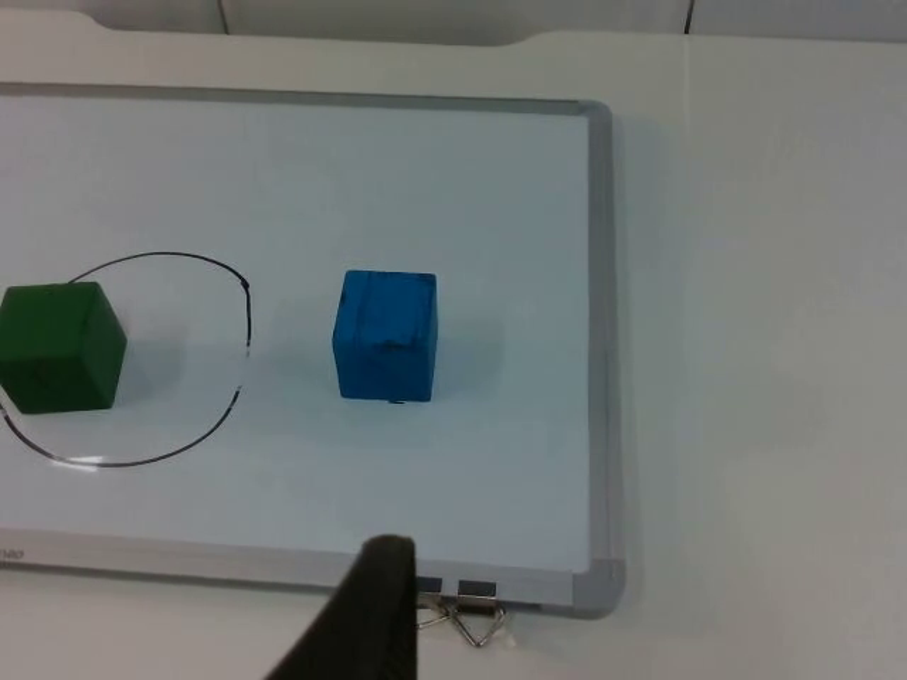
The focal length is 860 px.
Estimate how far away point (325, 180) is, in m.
0.582
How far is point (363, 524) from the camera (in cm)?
41.5
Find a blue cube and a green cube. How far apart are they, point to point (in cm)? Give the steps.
Blue cube: at (386, 329), depth ~ 42.7 cm
Green cube: at (61, 332), depth ~ 43.5 cm
Gap across the image ~ 16.2 cm
Depth gap = 43.5 - 42.7 = 0.8 cm
Total distance = sqrt(gap across the image**2 + depth gap**2) = sqrt(16.2**2 + 0.8**2) = 16.2 cm
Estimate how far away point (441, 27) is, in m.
0.728
